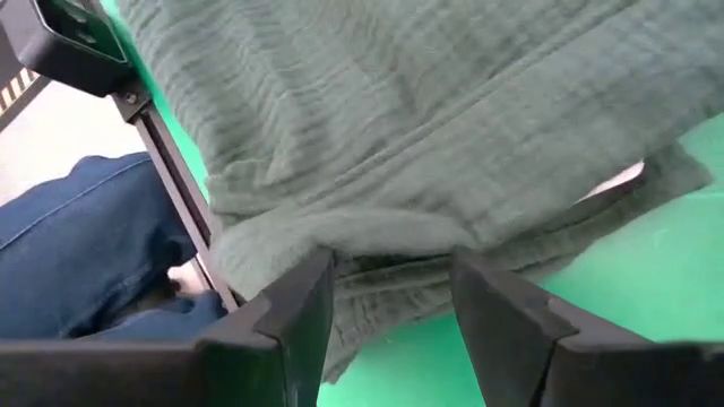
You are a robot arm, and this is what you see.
1. i need the depth for point <281, 337>
The camera is 0.057 meters from point <281, 337>.
2. Let me know the depth of point <457, 261>.
I'd estimate 0.101 meters.
3. What is the distance between the camera and point <691, 145>?
About 0.142 meters from the camera.
4. Quick one: depth of point <690, 366>?
It's roughly 0.038 meters from the lens.
5. How far apart are point <691, 145> and point <690, 366> in real space, point to point?
Around 0.147 meters, point to point.
